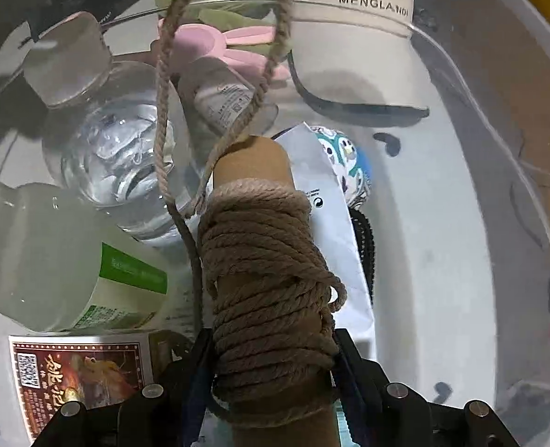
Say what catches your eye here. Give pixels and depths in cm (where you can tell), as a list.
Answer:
- red snack packet (81,381)
- white pouch (318,202): 15.3 cm

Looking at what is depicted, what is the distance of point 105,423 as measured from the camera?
56mm

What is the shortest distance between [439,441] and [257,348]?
6.5 centimetres

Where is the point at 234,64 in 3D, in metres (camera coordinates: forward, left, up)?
(0.229, 0.035, 0.144)

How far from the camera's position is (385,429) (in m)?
0.060

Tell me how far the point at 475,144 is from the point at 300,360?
355mm

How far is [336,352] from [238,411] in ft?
0.130

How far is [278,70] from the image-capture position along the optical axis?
0.792 ft

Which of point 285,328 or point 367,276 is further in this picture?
point 367,276

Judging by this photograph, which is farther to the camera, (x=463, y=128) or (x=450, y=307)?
(x=463, y=128)

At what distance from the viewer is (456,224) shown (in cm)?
25.3

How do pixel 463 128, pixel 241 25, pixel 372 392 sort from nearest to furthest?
pixel 372 392
pixel 241 25
pixel 463 128

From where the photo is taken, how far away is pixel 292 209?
11.5 centimetres

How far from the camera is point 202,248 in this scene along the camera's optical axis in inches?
4.45

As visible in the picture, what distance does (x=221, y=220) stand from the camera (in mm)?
112

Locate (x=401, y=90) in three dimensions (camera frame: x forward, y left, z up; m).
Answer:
(0.226, -0.114, 0.125)

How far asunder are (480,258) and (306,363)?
0.265 meters

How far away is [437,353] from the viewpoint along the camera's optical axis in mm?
216
